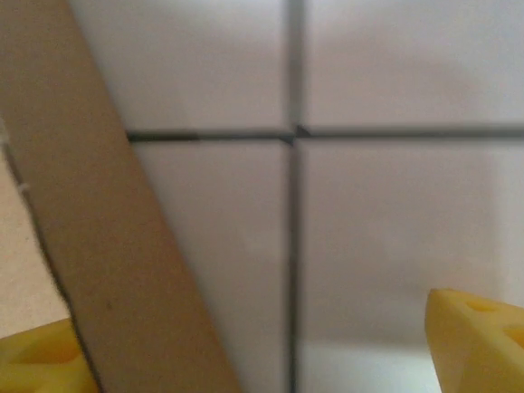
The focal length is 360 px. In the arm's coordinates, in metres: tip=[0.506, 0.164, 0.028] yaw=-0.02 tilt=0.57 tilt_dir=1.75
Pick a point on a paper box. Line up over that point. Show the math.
Paper box: at (100, 230)
Spot straight below the gripper: (301, 300)
Gap right in the picture ≈ -0.044 m
Gap up in the picture ≈ 0.022 m
Picture right, in the arm's axes = (cos(yaw), sin(yaw)) = (cos(-0.02), sin(-0.02)) = (1.000, -0.020)
Picture up, in the arm's axes = (-sin(yaw), cos(yaw)) = (0.020, 1.000)
Move = gap right * picture right + gap up * picture up = -0.044 * (1.000, -0.020) + 0.022 * (0.020, 1.000) = (-0.044, 0.023) m
Goal = tip + move = (0.506, 0.164) + (-0.044, 0.023) = (0.462, 0.187) m
Length of the move = sqrt((-0.044)^2 + 0.023^2) = 0.050 m
Lined up before moving (within 0.02 m)? 0.050 >= 0.02, so no
